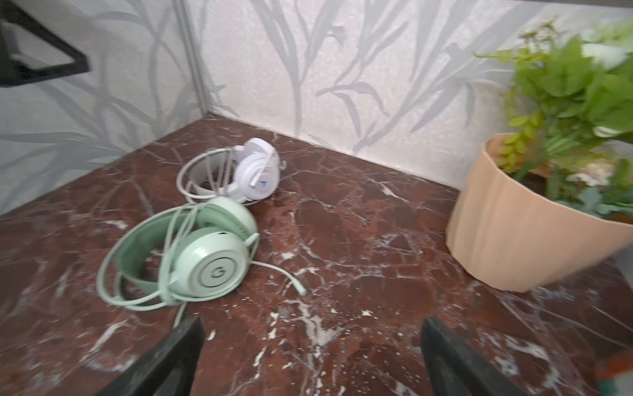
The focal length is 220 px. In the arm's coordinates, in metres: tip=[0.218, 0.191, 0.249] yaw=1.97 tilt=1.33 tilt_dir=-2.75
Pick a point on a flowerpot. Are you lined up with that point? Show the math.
Flowerpot: at (519, 240)
Spot straight below the gripper: below the image
Gap right in the image ~ 0.290 m
Gap up in the image ~ 0.152 m
Image right, in the arm's axes = (cos(yaw), sin(yaw)) = (cos(1.97), sin(1.97)) = (-0.389, 0.921)
Image up, in the arm's axes = (-sin(yaw), cos(yaw)) = (-0.921, -0.389)
Move = gap right * image right + gap up * image up = 0.290 * (-0.389, 0.921) + 0.152 * (-0.921, -0.389) = (-0.253, 0.208) m
Goal = tip + move = (0.218, 0.191) + (-0.253, 0.208) = (-0.035, 0.399) m
Distance to move = sqrt((-0.253)**2 + 0.208**2) = 0.328 m
Lined up (within 0.02 m)? 0.328 >= 0.02, so no
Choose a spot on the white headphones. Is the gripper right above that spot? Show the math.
White headphones: at (254, 184)
Spot straight below the gripper: below the image
Gap right in the image ~ -0.093 m
Gap up in the image ~ 0.294 m
Image right, in the arm's axes = (cos(yaw), sin(yaw)) = (cos(1.97), sin(1.97)) = (-0.389, 0.921)
Image up, in the arm's axes = (-sin(yaw), cos(yaw)) = (-0.921, -0.389)
Move = gap right * image right + gap up * image up = -0.093 * (-0.389, 0.921) + 0.294 * (-0.921, -0.389) = (-0.235, -0.200) m
Goal = tip + move = (0.218, 0.191) + (-0.235, -0.200) = (-0.017, -0.009) m
Distance to move = sqrt((-0.235)**2 + (-0.200)**2) = 0.309 m
Lined up (within 0.02 m)? 0.309 >= 0.02, so no
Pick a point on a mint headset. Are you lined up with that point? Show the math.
Mint headset: at (207, 254)
Spot straight below the gripper: below the image
Gap right in the image ~ -0.129 m
Gap up in the image ~ 0.145 m
Image right, in the arm's axes = (cos(yaw), sin(yaw)) = (cos(1.97), sin(1.97)) = (-0.389, 0.921)
Image up, in the arm's axes = (-sin(yaw), cos(yaw)) = (-0.921, -0.389)
Move = gap right * image right + gap up * image up = -0.129 * (-0.389, 0.921) + 0.145 * (-0.921, -0.389) = (-0.083, -0.175) m
Goal = tip + move = (0.218, 0.191) + (-0.083, -0.175) = (0.135, 0.016) m
Distance to move = sqrt((-0.083)**2 + (-0.175)**2) = 0.194 m
Lined up (within 0.02 m)? 0.194 >= 0.02, so no
